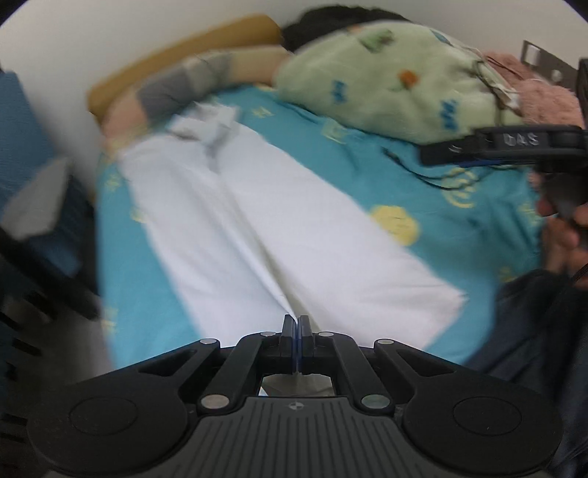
The point at (397, 255) has a depth from the camera of 34 cm.
Looking at the point at (137, 320) and the point at (486, 142), what sits nearer the lens is the point at (486, 142).
Relative to the camera, the point at (144, 271) sits at a depth of 39 cm.
In this image, the depth of the white trousers at (265, 227) is roughly 39 cm.
Looking through the camera, the point at (254, 79) is about 73 cm away.
Measured from the camera, the point at (387, 184) is 42 cm away.
Seen from the camera, the point at (382, 316) lies at a depth of 30 cm.
The white trousers at (265, 227) and the point at (254, 79) sit about 62 cm from each other.
